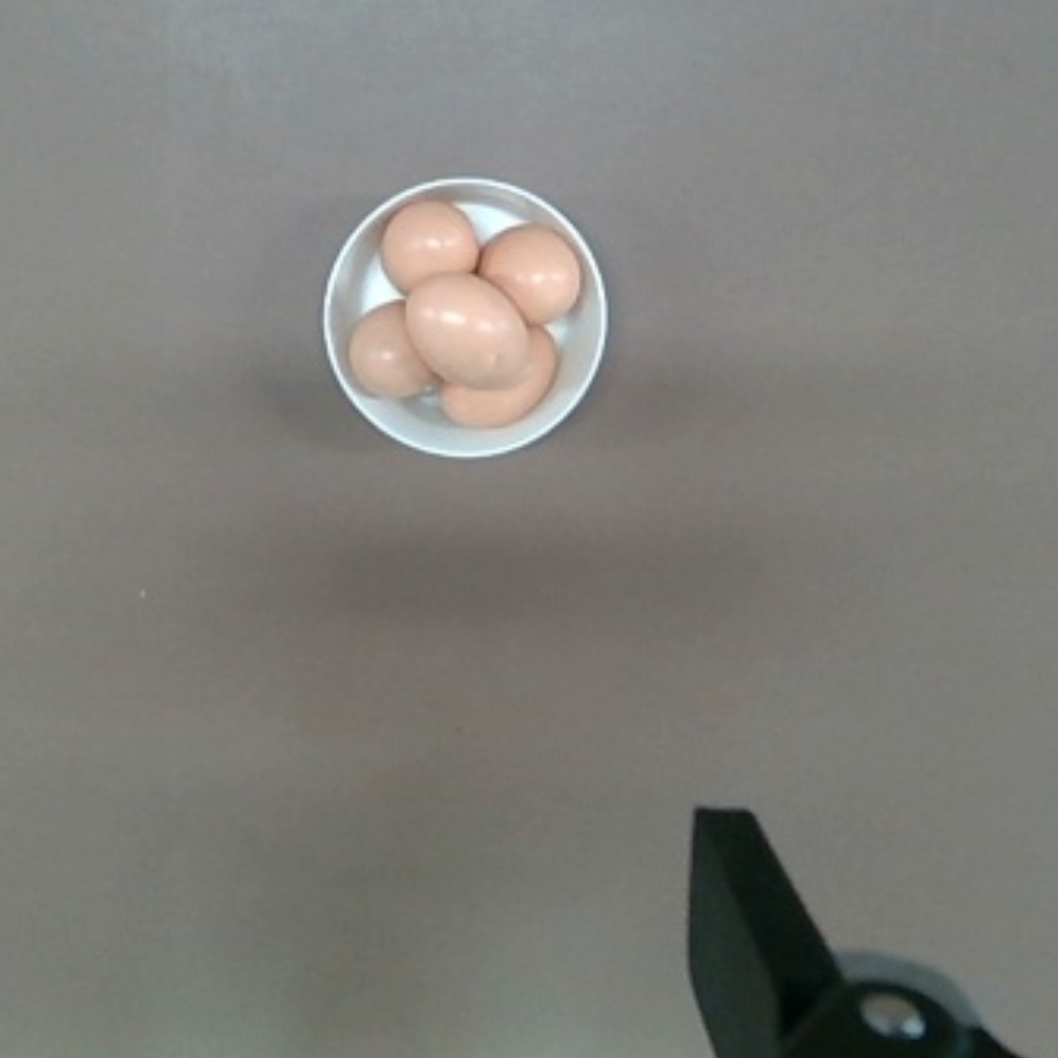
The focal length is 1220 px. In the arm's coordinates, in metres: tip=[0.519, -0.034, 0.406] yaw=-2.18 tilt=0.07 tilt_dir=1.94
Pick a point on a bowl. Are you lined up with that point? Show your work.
Bowl: pixel (366, 398)
Spot straight below the gripper: (424, 379)
Offset right in the picture ≈ -0.026 m
Offset up in the picture ≈ -0.011 m
Picture right, in the arm's axes = (cos(yaw), sin(yaw)) = (cos(-2.18), sin(-2.18)) = (-0.572, -0.820)
Picture up, in the arm's axes = (-sin(yaw), cos(yaw)) = (0.820, -0.572)
Move = offset right × picture right + offset up × picture up = -0.026 × (-0.572, -0.820) + (-0.011) × (0.820, -0.572) = (0.006, 0.028) m
Target = tip + move = (0.519, -0.034) + (0.006, 0.028) = (0.525, -0.006) m
Distance to move = √(0.006² + 0.028²) = 0.029 m
Lined up (within 0.02 m)? 0.029 ≥ 0.02, so no
